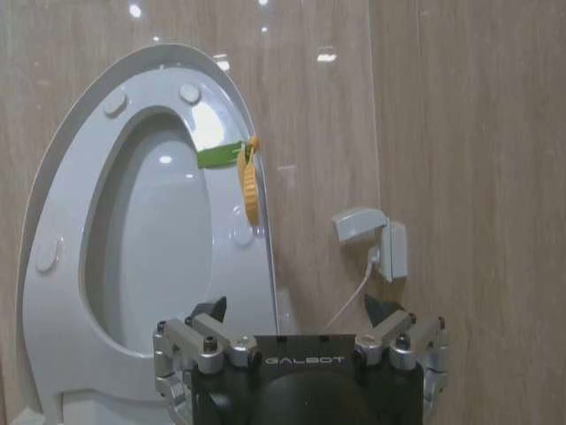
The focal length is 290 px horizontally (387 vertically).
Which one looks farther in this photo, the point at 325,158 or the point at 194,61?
the point at 325,158

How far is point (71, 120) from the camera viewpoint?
485 millimetres

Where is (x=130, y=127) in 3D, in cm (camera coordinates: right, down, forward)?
(-26.6, -10.9, 48.2)

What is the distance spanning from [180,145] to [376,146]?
18.46 inches

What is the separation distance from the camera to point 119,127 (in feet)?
1.548

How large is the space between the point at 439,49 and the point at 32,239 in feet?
2.239

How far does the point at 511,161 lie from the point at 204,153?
16.24 inches

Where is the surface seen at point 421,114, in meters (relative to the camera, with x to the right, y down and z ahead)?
(0.253, -0.139, 0.533)

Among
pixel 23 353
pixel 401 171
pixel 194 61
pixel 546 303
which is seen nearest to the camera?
pixel 546 303

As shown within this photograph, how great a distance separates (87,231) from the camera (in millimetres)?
432

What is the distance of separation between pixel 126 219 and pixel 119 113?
13.4 cm

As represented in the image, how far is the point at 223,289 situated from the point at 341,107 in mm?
506

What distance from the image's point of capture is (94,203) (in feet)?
1.457

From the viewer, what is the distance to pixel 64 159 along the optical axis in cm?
46.1

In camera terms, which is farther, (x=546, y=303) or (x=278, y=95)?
(x=278, y=95)

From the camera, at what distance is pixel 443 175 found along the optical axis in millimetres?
474

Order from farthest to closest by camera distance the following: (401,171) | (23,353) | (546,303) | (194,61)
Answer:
(401,171)
(194,61)
(23,353)
(546,303)

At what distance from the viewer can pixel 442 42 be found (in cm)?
45.4

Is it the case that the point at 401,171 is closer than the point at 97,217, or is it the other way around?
the point at 97,217

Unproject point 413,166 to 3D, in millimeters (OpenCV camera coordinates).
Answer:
(257, -72, 577)

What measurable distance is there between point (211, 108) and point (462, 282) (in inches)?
17.82

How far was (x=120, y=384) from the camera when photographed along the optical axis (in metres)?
0.379

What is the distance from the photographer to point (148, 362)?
38.4cm
